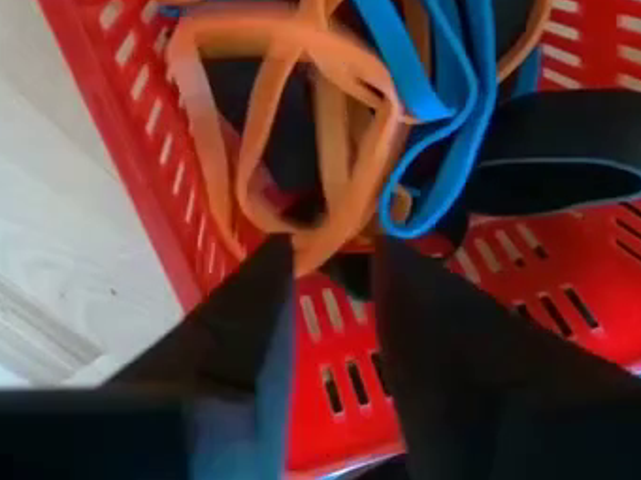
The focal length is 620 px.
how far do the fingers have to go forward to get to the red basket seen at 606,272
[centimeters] 4.8
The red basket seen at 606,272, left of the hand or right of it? right
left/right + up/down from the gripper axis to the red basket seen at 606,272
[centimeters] 7.7 to the right, 3.1 down
